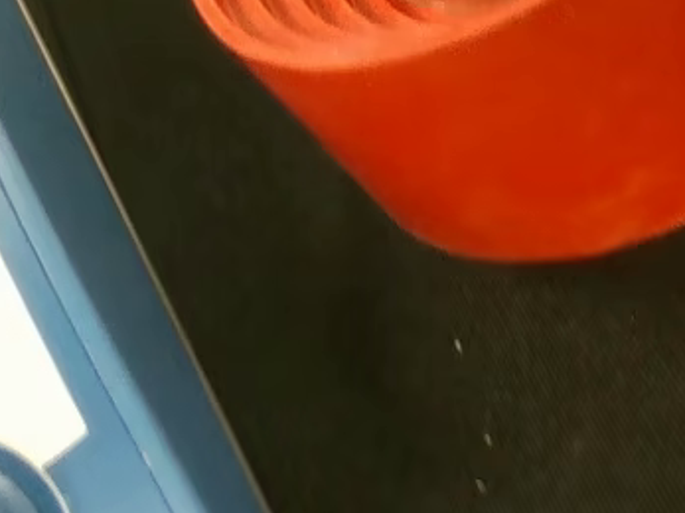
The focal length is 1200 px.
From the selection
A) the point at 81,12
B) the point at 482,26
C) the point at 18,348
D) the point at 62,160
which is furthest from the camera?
the point at 81,12

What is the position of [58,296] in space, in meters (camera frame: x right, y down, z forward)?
(-0.039, 0.006, 0.167)

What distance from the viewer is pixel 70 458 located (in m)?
0.160

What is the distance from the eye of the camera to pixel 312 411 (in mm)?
192

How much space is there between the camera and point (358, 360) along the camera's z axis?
0.193 meters

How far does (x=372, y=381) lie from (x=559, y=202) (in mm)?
42

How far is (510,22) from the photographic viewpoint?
0.470ft

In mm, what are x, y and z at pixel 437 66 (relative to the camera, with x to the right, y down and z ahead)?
(12, -24, 149)

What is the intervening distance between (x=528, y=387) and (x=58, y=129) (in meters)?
0.086

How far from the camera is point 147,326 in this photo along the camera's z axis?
0.568 feet

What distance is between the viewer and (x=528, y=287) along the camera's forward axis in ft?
0.599

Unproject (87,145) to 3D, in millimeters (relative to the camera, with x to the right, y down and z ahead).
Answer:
(-44, -19, 206)

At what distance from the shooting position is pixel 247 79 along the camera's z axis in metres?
0.245

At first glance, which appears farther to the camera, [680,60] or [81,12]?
[81,12]

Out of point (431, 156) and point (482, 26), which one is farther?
point (431, 156)

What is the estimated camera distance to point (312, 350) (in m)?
0.199

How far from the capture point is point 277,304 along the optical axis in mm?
208

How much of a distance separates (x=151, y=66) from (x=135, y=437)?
0.128 m

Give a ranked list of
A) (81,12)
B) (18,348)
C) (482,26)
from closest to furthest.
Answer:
(482,26) → (18,348) → (81,12)

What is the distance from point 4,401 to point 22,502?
1.5 centimetres

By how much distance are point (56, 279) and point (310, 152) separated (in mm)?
69

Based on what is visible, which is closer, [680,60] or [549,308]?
[680,60]

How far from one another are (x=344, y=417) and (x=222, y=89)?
8.8 centimetres
